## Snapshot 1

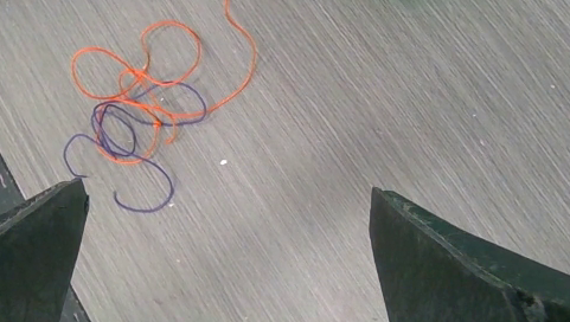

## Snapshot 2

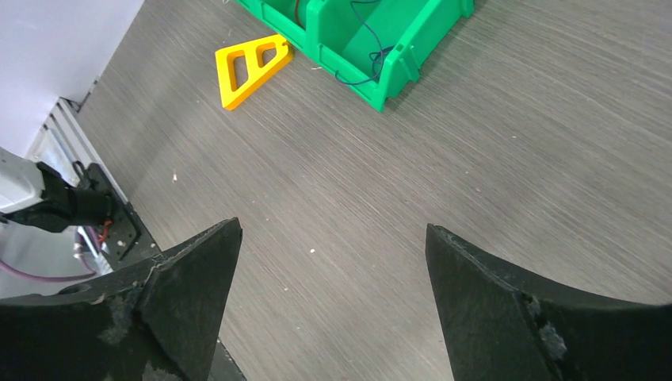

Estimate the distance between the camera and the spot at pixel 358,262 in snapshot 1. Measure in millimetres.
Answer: 426 millimeters
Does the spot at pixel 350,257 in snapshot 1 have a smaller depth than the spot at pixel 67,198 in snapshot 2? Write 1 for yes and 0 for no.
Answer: 1
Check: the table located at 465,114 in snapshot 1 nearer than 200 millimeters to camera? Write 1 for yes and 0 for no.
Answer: 0
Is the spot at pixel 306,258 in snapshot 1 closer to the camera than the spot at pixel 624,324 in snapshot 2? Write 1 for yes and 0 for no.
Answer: 0
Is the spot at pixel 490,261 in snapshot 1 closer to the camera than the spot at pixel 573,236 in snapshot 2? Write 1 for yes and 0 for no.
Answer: 1
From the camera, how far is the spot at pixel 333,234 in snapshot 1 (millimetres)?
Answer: 429 millimeters
